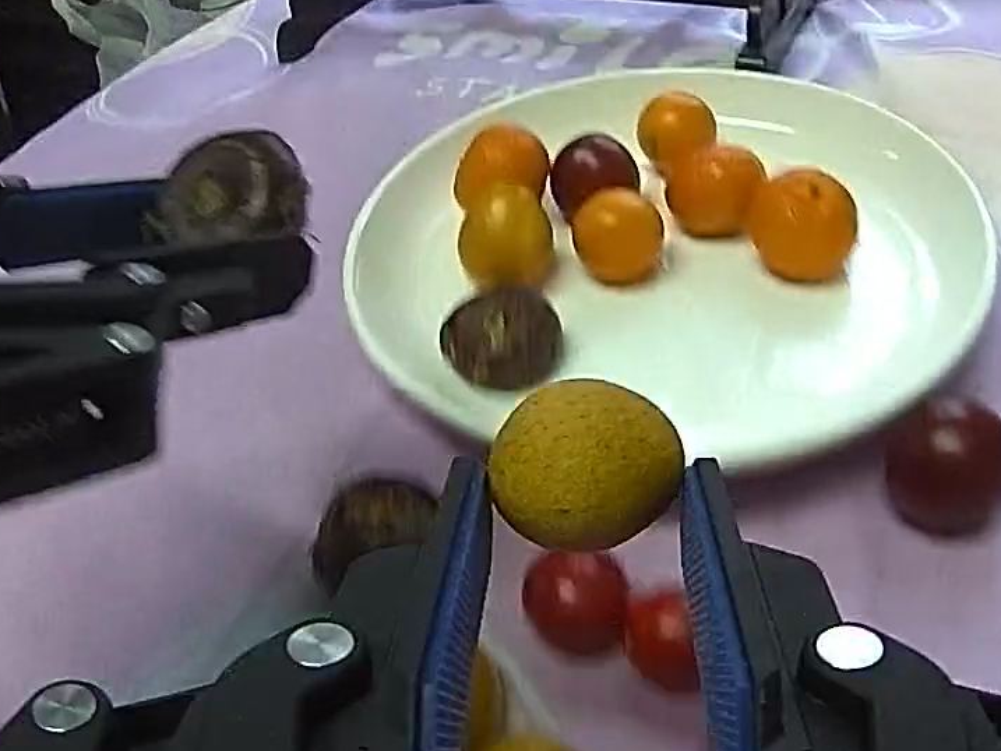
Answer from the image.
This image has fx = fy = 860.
Does the dark red fruit at (950, 452) fall short of being as far from the camera as the small yellow fruit at (585, 459)?
no
If the image were flipped so that left becomes right, which side of the small yellow fruit at (585, 459) would the dark red fruit at (950, 452) be on, left or right?
left
If this photo were mirrored top-to-bottom, would the small yellow fruit at (585, 459) appear on the left or right of the dark red fruit at (950, 452)?
left
